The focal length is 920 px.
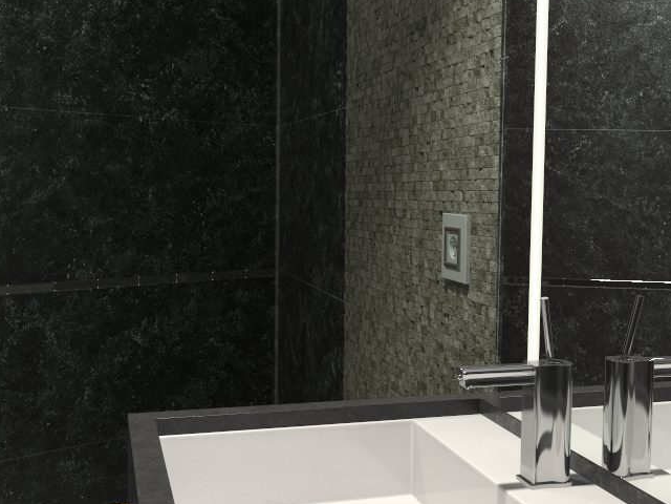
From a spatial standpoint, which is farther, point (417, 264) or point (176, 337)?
point (176, 337)

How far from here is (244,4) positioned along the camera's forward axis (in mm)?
3438

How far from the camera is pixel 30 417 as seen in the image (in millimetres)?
3017

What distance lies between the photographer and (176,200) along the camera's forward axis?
130 inches

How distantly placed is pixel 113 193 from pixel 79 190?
0.12 metres

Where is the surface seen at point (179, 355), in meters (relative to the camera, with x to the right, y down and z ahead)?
(-0.56, 0.37, 3.36)

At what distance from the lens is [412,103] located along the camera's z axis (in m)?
2.02

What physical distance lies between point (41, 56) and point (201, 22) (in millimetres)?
611

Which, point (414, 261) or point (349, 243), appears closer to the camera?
point (414, 261)

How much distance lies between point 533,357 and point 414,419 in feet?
0.84

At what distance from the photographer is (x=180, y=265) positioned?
3336mm

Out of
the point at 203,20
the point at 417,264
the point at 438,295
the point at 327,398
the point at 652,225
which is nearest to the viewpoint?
the point at 652,225

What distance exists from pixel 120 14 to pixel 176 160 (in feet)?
1.71

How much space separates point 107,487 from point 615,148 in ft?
8.36

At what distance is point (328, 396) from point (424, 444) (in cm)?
137

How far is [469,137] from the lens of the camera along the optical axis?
5.56 feet

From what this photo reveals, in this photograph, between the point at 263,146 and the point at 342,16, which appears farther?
the point at 263,146

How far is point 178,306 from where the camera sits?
11.0 ft

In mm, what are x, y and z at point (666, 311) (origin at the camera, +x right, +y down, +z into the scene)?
(377, 68, 1017)

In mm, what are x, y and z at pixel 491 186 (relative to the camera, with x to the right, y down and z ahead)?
(276, -116, 1600)

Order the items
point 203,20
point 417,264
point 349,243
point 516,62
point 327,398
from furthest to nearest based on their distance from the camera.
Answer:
1. point 203,20
2. point 327,398
3. point 349,243
4. point 417,264
5. point 516,62

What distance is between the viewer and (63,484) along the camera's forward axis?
3.10m

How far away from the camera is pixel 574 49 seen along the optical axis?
4.01 feet
